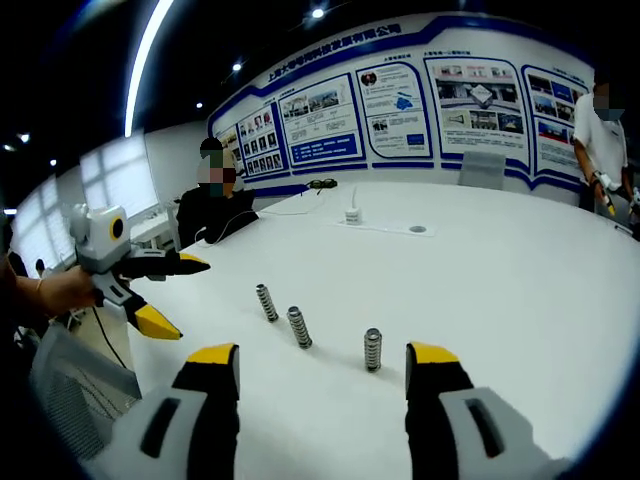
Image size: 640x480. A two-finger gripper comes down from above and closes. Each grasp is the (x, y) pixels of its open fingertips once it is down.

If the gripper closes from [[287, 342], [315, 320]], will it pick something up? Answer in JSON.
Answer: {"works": true}

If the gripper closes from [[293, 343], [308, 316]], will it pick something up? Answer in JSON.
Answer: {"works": true}

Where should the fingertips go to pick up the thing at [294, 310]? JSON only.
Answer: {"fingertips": [[284, 334], [315, 324]]}

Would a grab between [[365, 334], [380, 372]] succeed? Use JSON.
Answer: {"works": true}

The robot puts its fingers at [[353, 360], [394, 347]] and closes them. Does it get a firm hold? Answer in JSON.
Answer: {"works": true}

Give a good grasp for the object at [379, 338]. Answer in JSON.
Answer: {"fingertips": [[351, 358], [394, 346]]}

